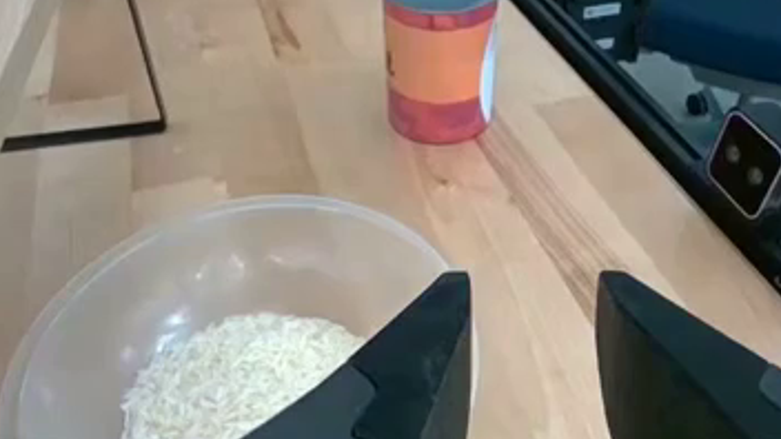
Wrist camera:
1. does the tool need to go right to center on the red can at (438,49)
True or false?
False
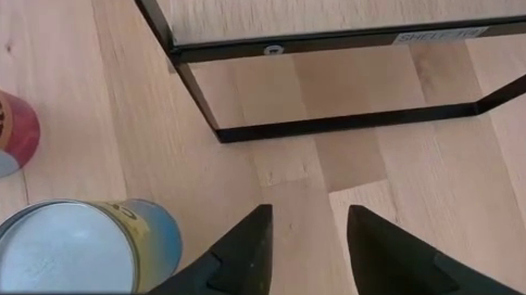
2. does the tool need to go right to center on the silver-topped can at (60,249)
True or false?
False
